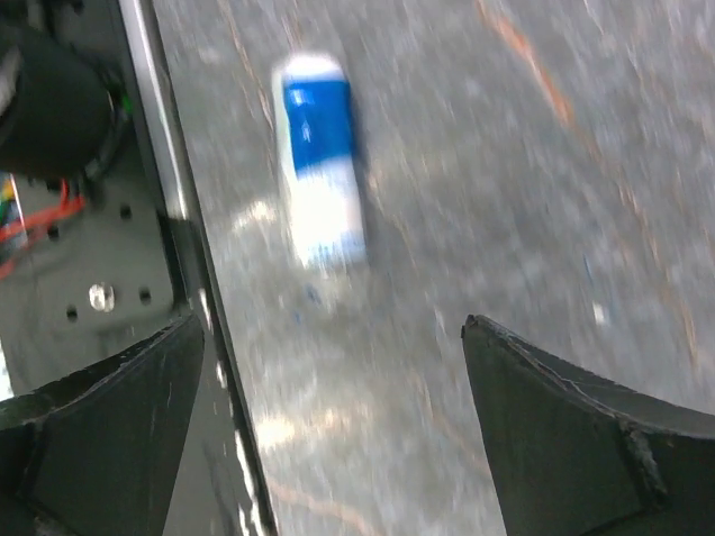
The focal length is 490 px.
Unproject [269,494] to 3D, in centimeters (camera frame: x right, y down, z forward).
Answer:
(-4.2, 10.7, 22.7)

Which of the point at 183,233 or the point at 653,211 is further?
the point at 183,233

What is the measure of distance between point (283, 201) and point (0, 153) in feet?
0.362

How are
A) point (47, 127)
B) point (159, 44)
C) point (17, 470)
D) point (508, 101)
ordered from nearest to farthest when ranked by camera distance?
point (17, 470), point (47, 127), point (508, 101), point (159, 44)

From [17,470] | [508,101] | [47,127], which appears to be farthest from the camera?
[508,101]

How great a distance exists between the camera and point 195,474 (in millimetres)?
230

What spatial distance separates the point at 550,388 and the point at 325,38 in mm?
183

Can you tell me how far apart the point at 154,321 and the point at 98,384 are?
14.6 cm

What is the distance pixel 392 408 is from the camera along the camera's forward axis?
217 mm

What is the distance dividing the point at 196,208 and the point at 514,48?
157 mm

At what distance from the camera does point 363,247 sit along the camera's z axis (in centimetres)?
19.8

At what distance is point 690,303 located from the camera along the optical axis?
19.9 centimetres

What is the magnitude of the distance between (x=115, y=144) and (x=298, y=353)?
12.8 centimetres

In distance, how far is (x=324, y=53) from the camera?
0.216m

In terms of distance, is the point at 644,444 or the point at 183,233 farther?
the point at 183,233

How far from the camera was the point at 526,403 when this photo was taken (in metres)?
0.102

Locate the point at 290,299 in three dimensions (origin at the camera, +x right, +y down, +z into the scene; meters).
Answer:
(-0.031, 0.014, 0.222)

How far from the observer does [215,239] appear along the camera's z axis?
0.226 meters

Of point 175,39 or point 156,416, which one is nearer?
point 156,416

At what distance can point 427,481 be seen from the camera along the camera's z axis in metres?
0.216

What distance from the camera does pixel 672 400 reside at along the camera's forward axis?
0.201 meters

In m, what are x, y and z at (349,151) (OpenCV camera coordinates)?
(-0.003, -0.047, 0.194)

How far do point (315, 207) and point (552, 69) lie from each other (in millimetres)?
114
